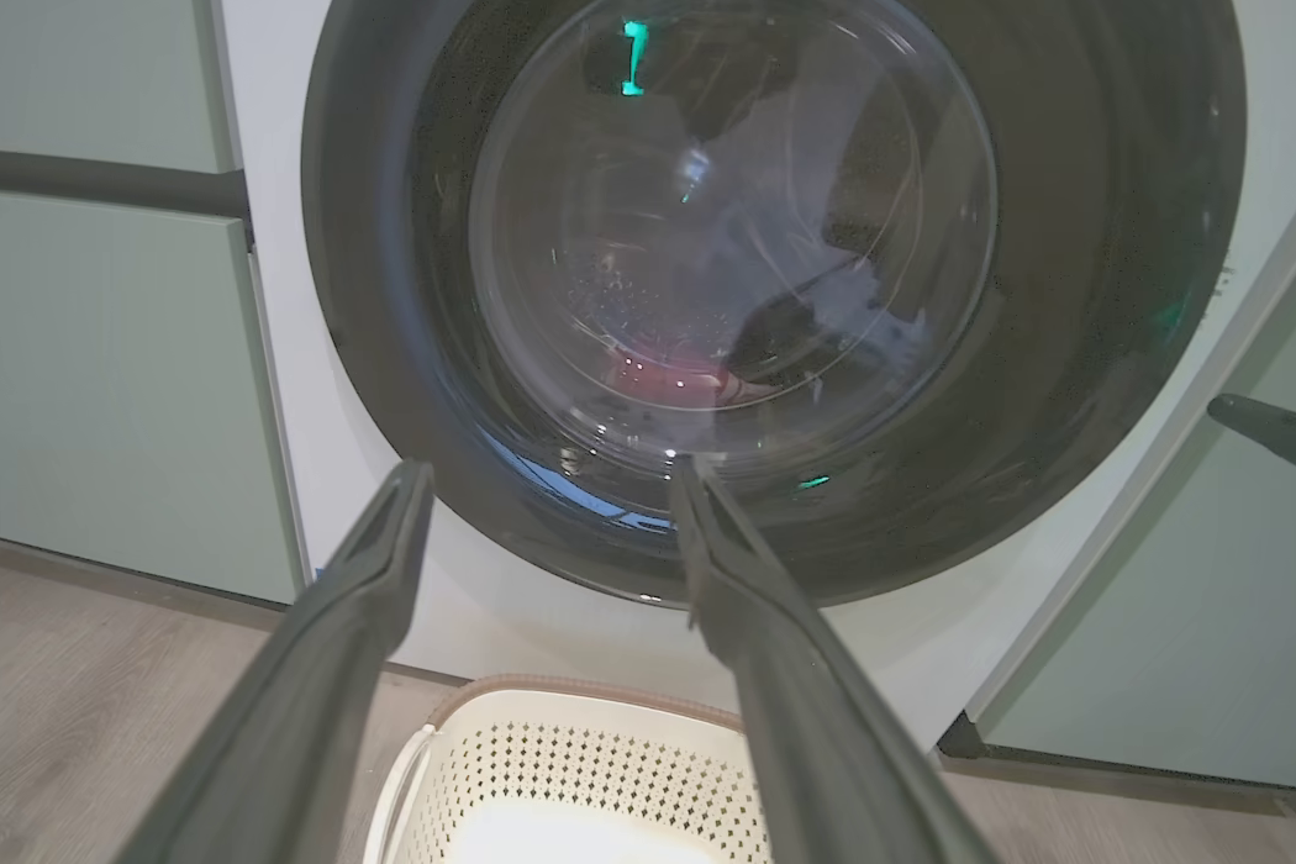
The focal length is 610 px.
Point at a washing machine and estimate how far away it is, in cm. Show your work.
Position in the image: (786, 226)
Endpoints: (272, 359), (1179, 359)
Span in pixels = 1179 - 272 = 907 px
Actual span: about 55.9 cm
Distance = focal length * actual span / span in pixels = 610 * 55.9 / 907 = 37.6 cm
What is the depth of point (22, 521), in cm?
63.8
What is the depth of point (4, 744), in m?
0.573
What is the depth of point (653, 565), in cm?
44.9
